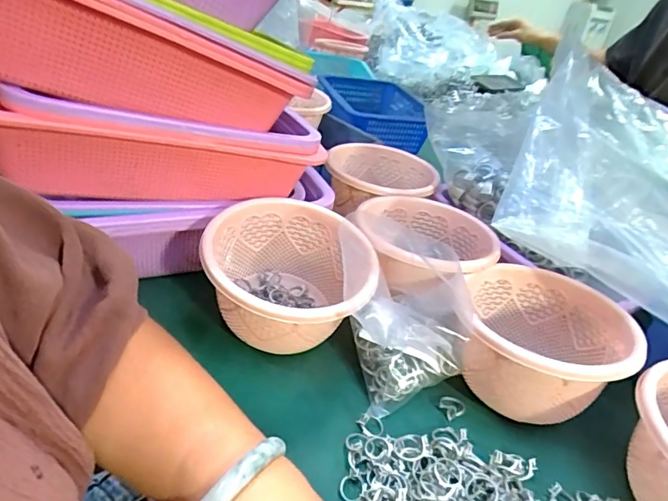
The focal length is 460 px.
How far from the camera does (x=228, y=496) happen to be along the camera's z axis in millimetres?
216

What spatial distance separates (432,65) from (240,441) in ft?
3.340

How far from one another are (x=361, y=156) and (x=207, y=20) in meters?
0.354

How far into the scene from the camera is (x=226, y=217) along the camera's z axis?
410 mm

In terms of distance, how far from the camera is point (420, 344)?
1.289 ft

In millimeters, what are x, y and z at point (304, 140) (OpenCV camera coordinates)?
(-29, -107, 449)

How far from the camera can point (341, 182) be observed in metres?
0.564

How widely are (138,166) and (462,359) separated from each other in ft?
1.043

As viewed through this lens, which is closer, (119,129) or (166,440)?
(166,440)

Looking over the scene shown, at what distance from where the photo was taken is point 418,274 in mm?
434

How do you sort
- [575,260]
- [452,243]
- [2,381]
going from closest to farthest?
[2,381] < [575,260] < [452,243]

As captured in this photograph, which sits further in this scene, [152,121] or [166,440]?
[152,121]

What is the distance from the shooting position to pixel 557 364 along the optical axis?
32.9 cm

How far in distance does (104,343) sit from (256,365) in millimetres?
176

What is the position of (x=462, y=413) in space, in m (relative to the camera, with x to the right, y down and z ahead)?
(0.108, 0.138, 0.393)

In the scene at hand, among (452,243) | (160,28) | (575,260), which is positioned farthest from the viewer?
(452,243)

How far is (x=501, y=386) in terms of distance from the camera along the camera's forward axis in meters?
0.375

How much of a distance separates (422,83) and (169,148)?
874mm

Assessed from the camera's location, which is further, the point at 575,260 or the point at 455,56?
the point at 455,56

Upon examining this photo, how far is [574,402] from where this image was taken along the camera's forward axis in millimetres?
359

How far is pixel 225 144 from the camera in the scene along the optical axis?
0.396 meters

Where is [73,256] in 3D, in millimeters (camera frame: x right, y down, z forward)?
(-144, 3, 257)

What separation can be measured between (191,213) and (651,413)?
1.285ft
